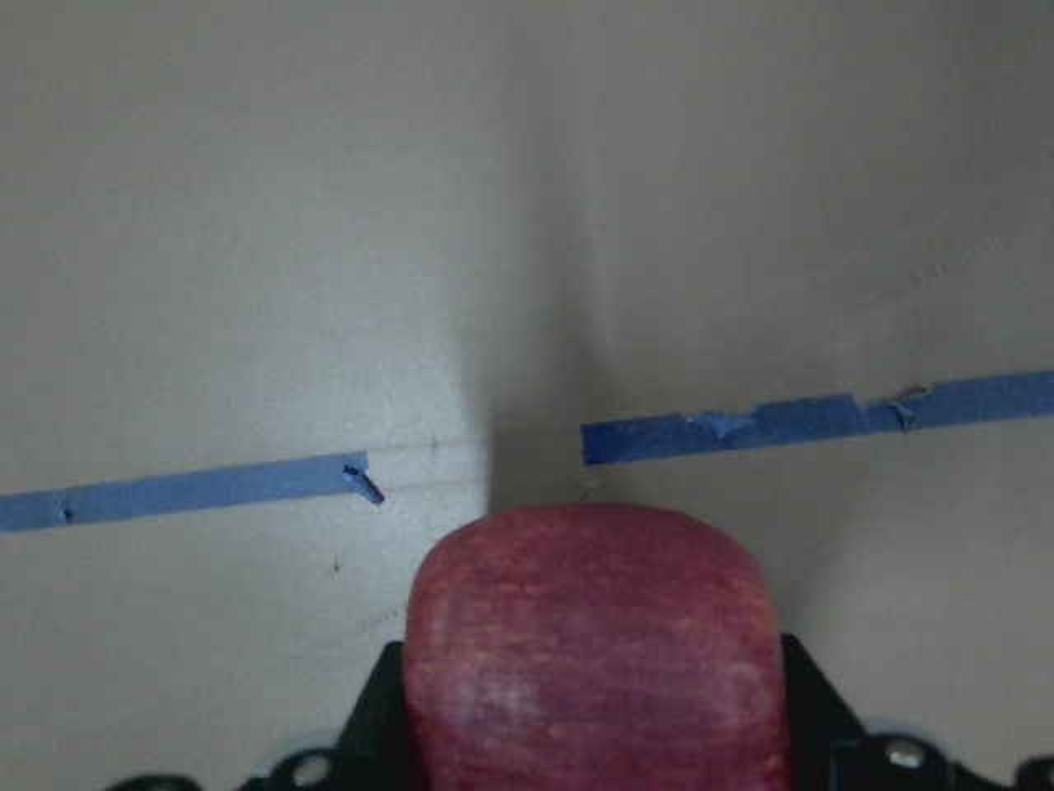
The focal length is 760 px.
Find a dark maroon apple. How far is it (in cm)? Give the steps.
Location: (595, 643)
Edge pixels: (405, 647), (778, 647)
Span in pixels = 778 - 405 = 373 px
Physical span ≈ 6.4 cm
Depth = focal length · physical span / span in pixels = 760 · 6.4 / 373 = 13.0 cm
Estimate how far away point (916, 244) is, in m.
0.153
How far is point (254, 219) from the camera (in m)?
0.165
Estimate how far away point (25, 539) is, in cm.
19.4
